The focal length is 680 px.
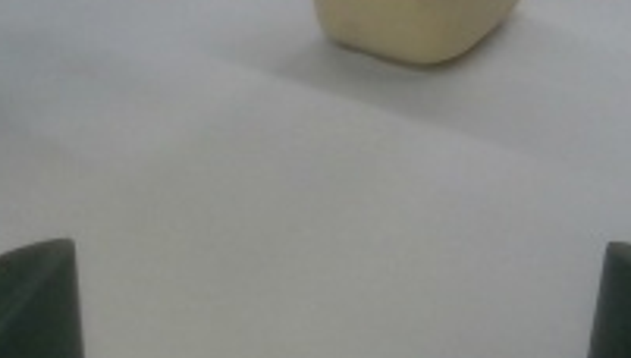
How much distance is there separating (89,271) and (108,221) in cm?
2.7

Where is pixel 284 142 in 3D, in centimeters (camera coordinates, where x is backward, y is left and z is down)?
(-29.4, 1.4, -1.5)

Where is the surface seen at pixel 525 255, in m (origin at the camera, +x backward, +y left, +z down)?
(-0.229, -0.069, 0.026)

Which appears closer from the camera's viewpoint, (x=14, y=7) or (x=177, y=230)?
(x=177, y=230)

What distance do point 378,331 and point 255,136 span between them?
119 mm

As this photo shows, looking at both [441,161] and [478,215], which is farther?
[441,161]

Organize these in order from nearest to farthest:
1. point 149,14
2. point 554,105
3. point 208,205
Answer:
point 208,205 < point 554,105 < point 149,14

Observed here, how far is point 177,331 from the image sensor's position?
8.58 inches

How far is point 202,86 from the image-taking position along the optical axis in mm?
337

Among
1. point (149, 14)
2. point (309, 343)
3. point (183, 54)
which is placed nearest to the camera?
point (309, 343)

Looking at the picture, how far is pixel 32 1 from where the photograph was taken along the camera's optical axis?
1.458 feet

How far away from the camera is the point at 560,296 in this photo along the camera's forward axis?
214mm

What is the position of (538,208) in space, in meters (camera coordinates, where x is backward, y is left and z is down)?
(-0.247, -0.078, 0.011)

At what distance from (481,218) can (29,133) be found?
213 millimetres

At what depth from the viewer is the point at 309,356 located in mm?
205

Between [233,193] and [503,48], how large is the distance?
0.500ft

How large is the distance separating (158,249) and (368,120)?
10.8 cm

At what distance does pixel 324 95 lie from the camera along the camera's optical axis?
0.319 m

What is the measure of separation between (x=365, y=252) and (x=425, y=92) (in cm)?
10.3

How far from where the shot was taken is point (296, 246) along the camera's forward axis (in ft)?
0.798

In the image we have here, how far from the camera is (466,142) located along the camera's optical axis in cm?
28.1

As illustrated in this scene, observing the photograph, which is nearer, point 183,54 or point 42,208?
point 42,208

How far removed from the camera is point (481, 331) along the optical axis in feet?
0.679
